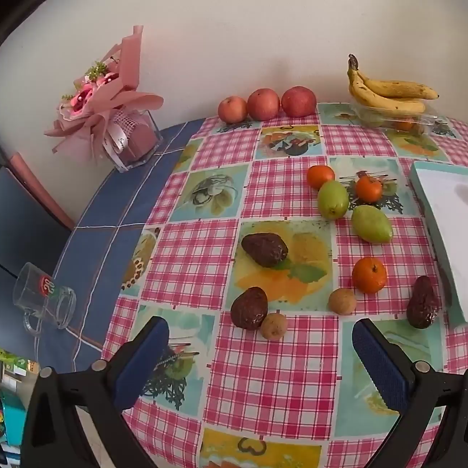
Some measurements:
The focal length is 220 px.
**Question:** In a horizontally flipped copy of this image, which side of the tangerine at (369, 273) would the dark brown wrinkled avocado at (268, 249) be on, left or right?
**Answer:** Right.

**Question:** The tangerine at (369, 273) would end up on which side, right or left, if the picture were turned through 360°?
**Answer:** Right.

